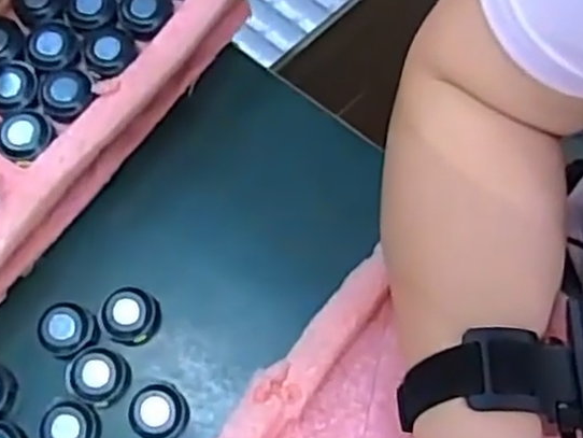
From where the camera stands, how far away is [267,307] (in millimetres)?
447

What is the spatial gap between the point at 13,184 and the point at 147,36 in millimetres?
111

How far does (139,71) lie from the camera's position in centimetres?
41.4

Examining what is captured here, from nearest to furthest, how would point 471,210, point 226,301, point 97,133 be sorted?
point 471,210 < point 97,133 < point 226,301

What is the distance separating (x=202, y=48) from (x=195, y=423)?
21.5 cm

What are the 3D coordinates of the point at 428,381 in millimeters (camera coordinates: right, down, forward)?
(58, 69, 323)

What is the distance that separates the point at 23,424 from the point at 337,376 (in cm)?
16.6

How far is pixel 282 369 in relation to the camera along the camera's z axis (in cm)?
37.1

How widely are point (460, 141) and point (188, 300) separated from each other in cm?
18.6

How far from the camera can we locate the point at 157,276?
450 mm

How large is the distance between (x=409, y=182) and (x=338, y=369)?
0.335 feet

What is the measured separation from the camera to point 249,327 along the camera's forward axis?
0.444 metres

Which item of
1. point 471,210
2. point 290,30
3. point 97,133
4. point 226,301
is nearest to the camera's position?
point 471,210

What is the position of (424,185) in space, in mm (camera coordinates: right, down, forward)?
(62, -16, 360)

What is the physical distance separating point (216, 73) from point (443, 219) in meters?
0.179

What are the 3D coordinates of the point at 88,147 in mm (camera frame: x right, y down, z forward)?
(-106, -37, 398)

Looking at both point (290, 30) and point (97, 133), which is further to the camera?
point (290, 30)

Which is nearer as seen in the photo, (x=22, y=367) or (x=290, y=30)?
(x=22, y=367)

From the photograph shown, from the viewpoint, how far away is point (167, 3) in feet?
1.396

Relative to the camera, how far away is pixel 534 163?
0.362 metres

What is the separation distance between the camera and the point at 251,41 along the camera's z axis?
1006 mm

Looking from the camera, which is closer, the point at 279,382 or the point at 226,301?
the point at 279,382

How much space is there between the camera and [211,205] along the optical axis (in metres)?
0.459
